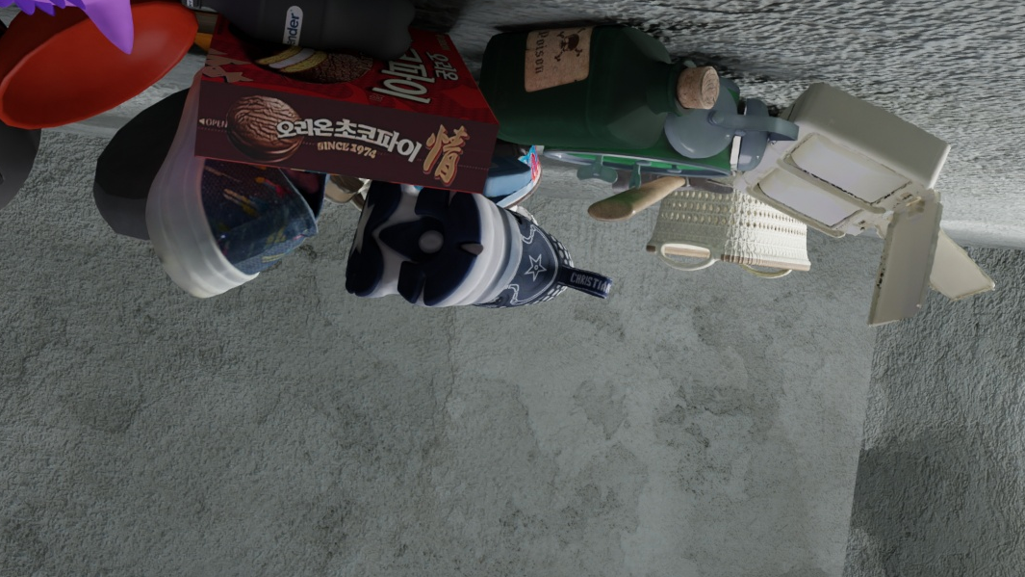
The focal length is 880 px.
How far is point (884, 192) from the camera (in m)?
0.543
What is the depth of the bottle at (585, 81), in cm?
48.3
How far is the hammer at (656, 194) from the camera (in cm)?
72.5
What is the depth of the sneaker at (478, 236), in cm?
68.6
